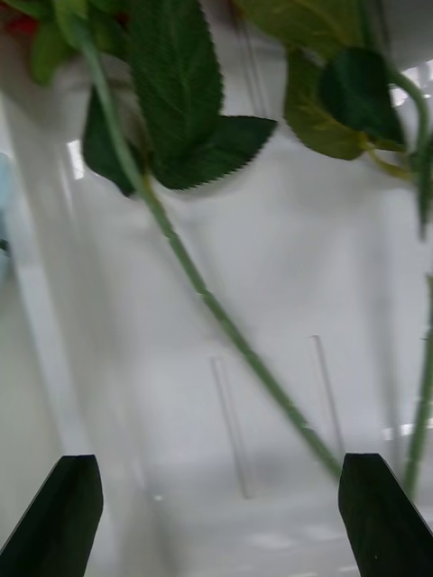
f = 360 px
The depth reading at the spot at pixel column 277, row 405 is 17.2 cm.
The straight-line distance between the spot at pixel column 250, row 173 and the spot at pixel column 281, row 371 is 9.6 cm.
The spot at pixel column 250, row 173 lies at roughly 16.6 cm from the camera.
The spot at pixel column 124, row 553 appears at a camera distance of 15.6 cm.
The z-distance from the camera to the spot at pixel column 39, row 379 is 18.9 cm.
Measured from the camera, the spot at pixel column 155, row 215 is 16.2 cm away.
